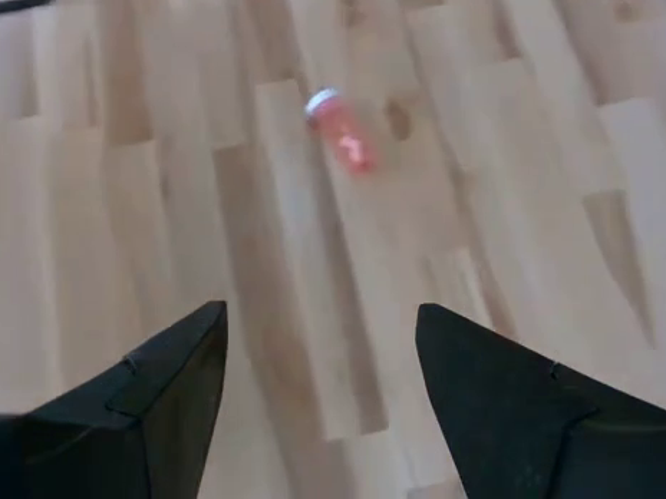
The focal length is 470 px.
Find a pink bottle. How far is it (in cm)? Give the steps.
Pixel: (339, 129)
Edges: (315, 93), (366, 171)
Span in pixels = √((366 − 315)² + (171 − 93)²) = 93 px
Actual span ≈ 7.0 cm
Depth = focal length × actual span / span in pixels = 470 × 7.0 / 93 = 35.4 cm
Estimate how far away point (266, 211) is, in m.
0.354
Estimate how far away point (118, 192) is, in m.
0.361
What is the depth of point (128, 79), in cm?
38.5
